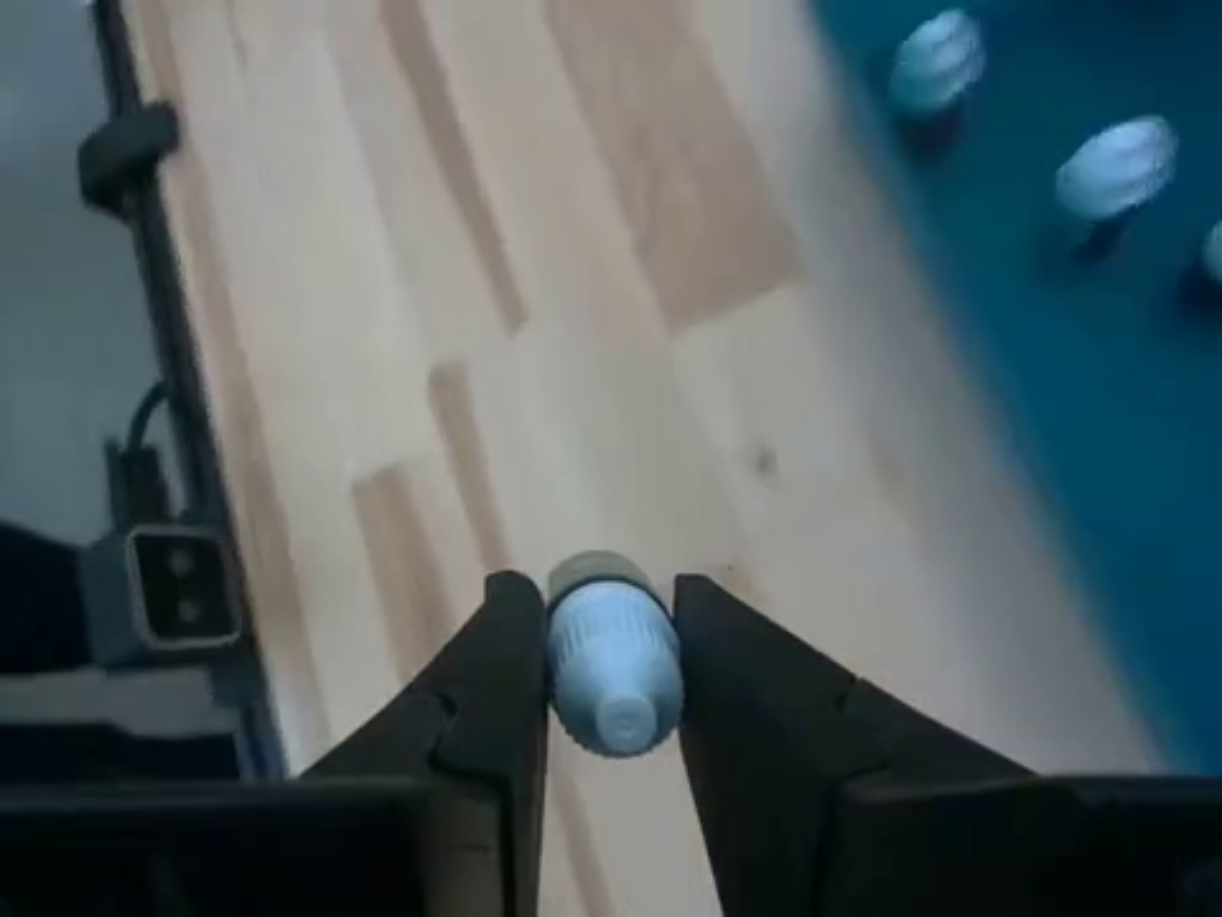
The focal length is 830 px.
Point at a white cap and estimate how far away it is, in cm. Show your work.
Position in the image: (1116, 174)
Endpoints: (1099, 133), (1135, 206)
Span in the image = sqrt((1135 - 1099)**2 + (206 - 133)**2) = 81 px
Physical span ~ 1.9 cm
Distance = focal length * physical span / span in the image = 830 * 1.9 / 81 = 19.5 cm
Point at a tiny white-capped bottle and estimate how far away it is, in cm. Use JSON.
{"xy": [612, 638], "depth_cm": 9.1}
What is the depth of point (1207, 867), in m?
0.036
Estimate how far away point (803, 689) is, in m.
0.073
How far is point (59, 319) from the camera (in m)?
1.557
